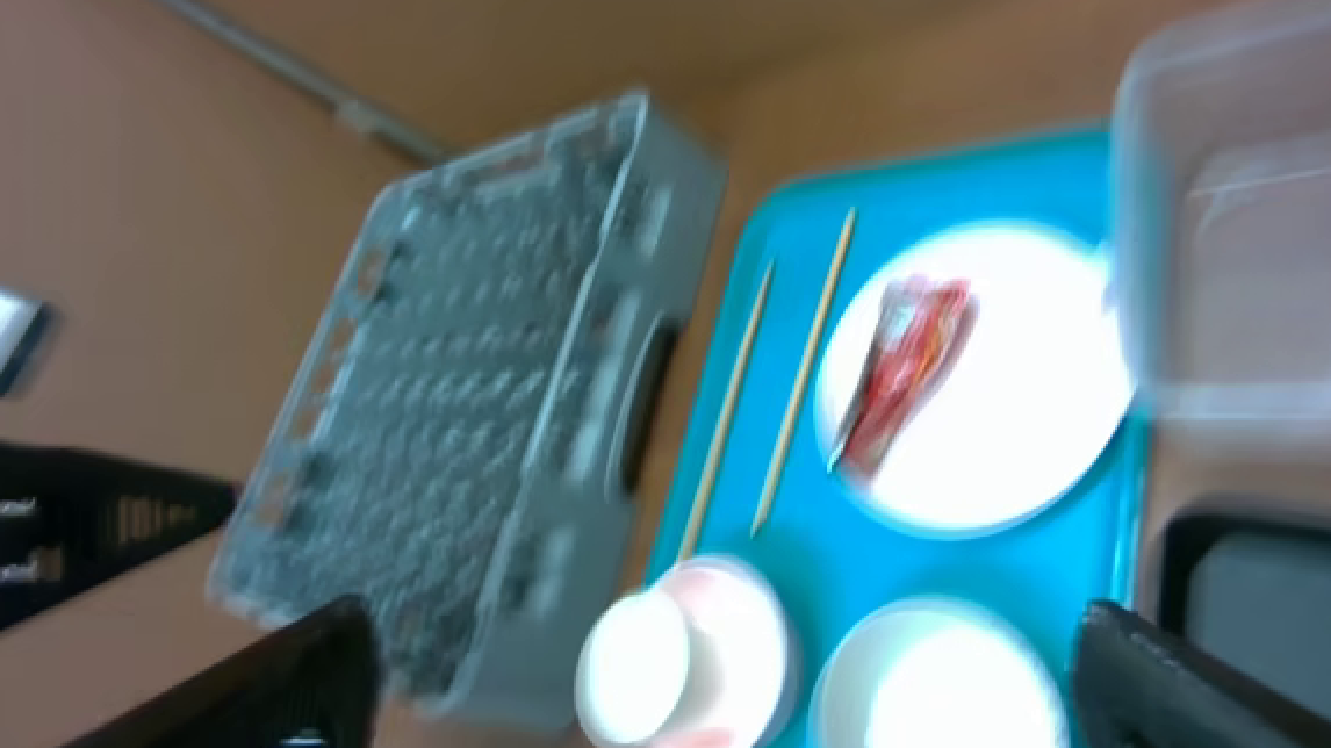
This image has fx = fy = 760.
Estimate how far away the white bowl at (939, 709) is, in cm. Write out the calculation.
True size ≈ 11.5 cm
Edge pixels: (816, 689), (1055, 689)
Size in pixels = 1055 - 816 = 239 px
Distance from the camera = focal length × true size / size in pixels = 760 × 11.5 / 239 = 36.6 cm
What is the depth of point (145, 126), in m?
0.845
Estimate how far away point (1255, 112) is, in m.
0.372
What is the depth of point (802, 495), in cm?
49.3
